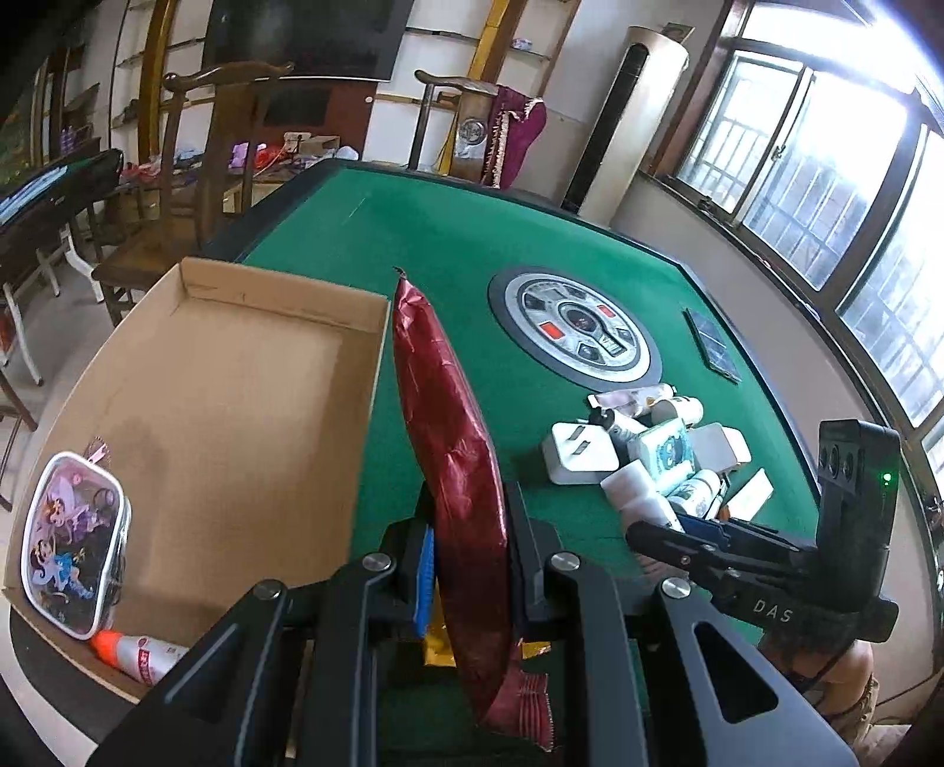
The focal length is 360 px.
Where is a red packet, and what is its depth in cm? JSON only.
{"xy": [455, 449], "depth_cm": 11.1}
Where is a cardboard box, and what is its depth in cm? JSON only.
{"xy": [225, 413], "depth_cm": 20.6}
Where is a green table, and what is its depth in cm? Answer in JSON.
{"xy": [472, 248], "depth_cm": 46.6}
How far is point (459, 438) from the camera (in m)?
0.112
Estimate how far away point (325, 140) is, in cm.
157.6
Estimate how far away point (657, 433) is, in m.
0.265
